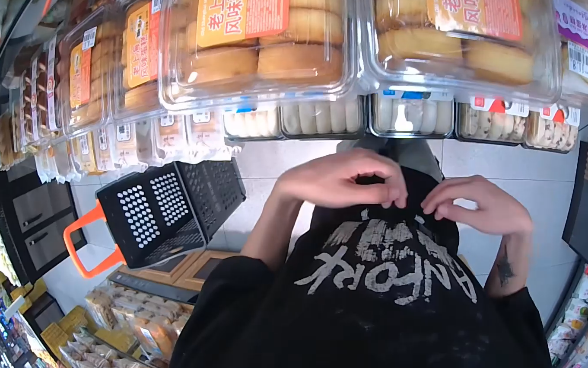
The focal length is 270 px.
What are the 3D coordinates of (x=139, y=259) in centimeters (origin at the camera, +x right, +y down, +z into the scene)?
(-69.3, 31.6, 99.8)

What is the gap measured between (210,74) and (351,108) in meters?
0.304

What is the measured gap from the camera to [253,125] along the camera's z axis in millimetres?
566

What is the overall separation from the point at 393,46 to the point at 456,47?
42 mm

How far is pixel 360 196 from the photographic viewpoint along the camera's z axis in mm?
250

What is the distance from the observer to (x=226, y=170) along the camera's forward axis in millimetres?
1234

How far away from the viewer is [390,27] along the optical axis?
0.139m

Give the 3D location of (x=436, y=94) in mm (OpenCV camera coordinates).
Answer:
(228, -151, 373)

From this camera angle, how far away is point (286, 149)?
124.3cm

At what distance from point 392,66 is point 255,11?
97 millimetres

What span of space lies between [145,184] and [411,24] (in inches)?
50.92

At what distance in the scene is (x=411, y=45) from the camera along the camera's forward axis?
0.138 metres

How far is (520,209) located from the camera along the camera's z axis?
234 mm

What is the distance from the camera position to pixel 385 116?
1.362 feet

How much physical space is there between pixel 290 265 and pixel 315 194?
9.6 cm

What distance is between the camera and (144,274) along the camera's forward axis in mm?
1195

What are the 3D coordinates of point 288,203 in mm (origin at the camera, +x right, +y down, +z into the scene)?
(-6, 22, 301)
